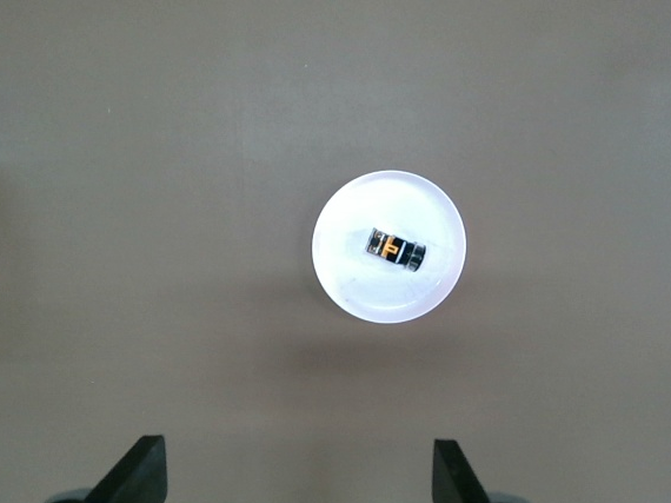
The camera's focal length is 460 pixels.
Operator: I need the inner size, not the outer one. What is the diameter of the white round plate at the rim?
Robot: Approx. 17.5 cm
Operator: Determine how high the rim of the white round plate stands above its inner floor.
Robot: Approx. 1.5 cm
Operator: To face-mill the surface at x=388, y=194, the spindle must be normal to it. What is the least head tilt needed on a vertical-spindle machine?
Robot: Approx. 4 degrees
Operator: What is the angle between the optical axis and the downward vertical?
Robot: Approx. 7 degrees
